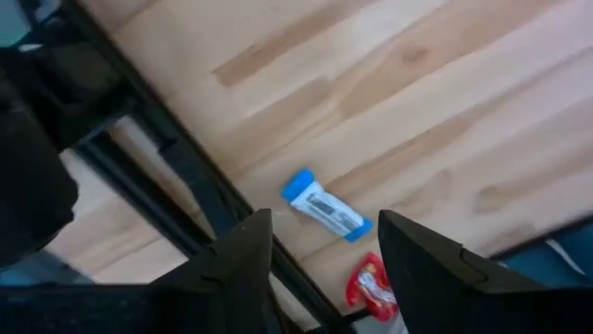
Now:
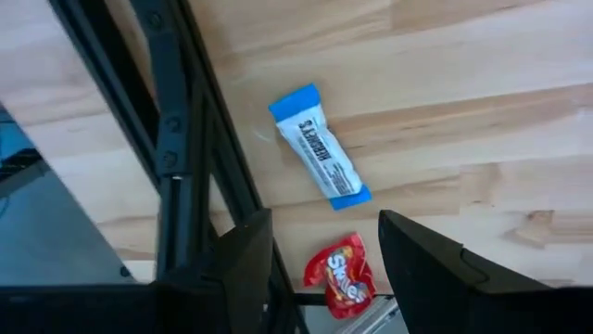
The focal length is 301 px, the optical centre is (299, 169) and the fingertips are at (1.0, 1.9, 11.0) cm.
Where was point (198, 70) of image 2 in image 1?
[224, 189]
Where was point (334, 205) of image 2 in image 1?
[349, 239]
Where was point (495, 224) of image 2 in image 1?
[461, 207]
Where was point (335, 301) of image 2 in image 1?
[377, 308]
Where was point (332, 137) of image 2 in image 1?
[331, 197]
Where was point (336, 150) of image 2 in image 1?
[337, 203]
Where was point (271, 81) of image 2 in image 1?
[275, 176]
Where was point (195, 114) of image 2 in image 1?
[238, 221]
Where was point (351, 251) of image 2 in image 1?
[374, 267]
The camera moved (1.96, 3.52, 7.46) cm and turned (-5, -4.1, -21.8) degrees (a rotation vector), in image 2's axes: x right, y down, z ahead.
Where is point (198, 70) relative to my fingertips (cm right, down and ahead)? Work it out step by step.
Same point in image 1: (224, 189)
Lens distortion: small
Corrected for the turn = (224, 189) rotated by (5, 4.1, 21.8) degrees = (249, 138)
Disparity in y = 138 - 70 = 68 px
Pixels from centre = 138 - 169 = -31 px
Depth = (focal length * move down - pixels from centre * move ahead) / disparity = (301 * 3.52 - (-31) * 7.46) / 68 = (1059.52 - (-231.26)) / 68 = 1290.78 / 68 = 19.0 cm
Right of the camera = (x - centre x) * depth / focal length = (198 - 299) * 19.0 / 301 = -6.4 cm
Down from the camera = (y - centre y) * depth / focal length = (70 - 169) * 19.0 / 301 = -6.2 cm
Offset = (right, down, depth) - fingertips = (-6.4, -6.2, 19.0) - (1.0, 1.9, 11.0) = (-7.4, -8.1, 8.0) cm
Would closing now pinch that exact spot? no
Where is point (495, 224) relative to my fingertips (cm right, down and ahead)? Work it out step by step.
Same point in image 1: (461, 207)
Lens distortion: small
Corrected for the turn = (461, 207) rotated by (5, 4.1, 21.8) degrees = (465, 245)
Disparity in x = 465 - 495 = -30 px
Pixels from centre = 465 - 299 = 166 px
Depth = (focal length * move right - pixels from centre * move ahead) / disparity = (301 * 1.96 - 166 * 7.46) / (-30) = (589.96 - 1238.36) / (-30) = -648.4 / (-30) = 21.6 cm
Right of the camera ≈ 14.2 cm
Down from the camera ≈ 3.9 cm
Offset = (right, down, depth) - fingertips = (14.2, 3.9, 21.6) - (1.0, 1.9, 11.0) = (13.2, 2.0, 10.6) cm
Would closing now pinch that exact spot? no
